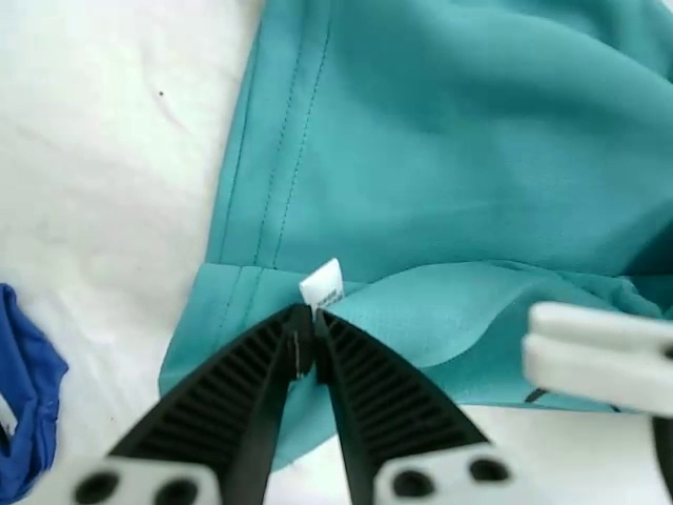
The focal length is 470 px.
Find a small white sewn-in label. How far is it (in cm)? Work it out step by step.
Position in the image: (321, 288)
Edge pixels: (302, 296), (341, 276)
Apparent size = sqrt((341 - 302)**2 + (296 - 276)**2) = 44 px
True size ~ 1.6 cm
Distance = focal length * true size / apparent size = 470 * 1.6 / 44 = 17.1 cm
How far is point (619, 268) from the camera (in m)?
0.163
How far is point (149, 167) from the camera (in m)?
0.161
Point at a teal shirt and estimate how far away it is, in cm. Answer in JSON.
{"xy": [468, 149], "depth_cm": 15.5}
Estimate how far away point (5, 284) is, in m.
0.170
